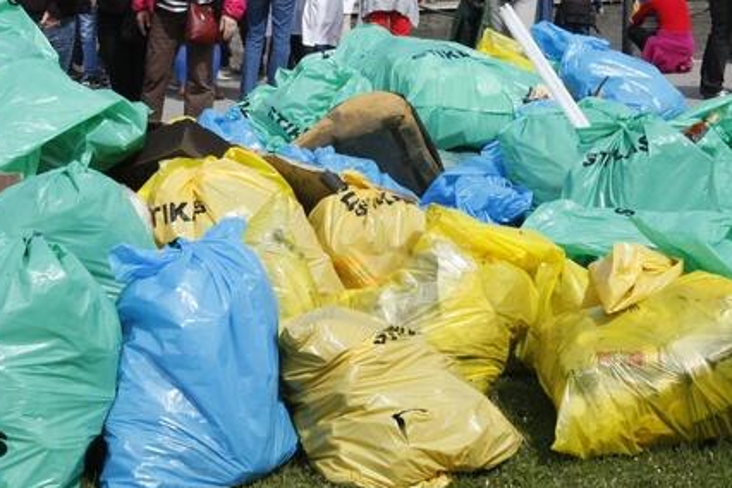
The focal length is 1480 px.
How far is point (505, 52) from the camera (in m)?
7.94
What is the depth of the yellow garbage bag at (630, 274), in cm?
428.5
